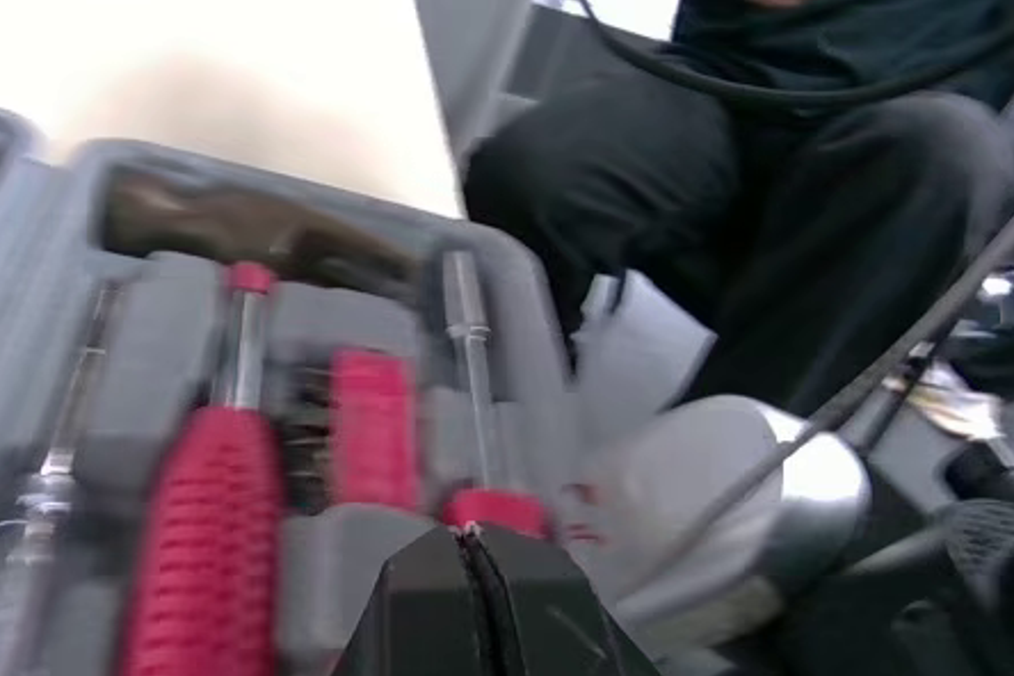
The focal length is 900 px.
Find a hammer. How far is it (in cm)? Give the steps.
Position in the image: (224, 224)
Edges: (106, 208), (419, 261)
Size in pixels = √((419 − 106)² + (261 − 208)²) = 317 px
Real size ≈ 7.6 cm
Depth = focal length × real size / size in pixels = 900 × 7.6 / 317 = 21.6 cm
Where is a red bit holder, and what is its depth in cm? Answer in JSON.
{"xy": [371, 403], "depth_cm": 17.6}
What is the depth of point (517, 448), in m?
0.187
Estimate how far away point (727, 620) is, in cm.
32.9
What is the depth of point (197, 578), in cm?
13.5
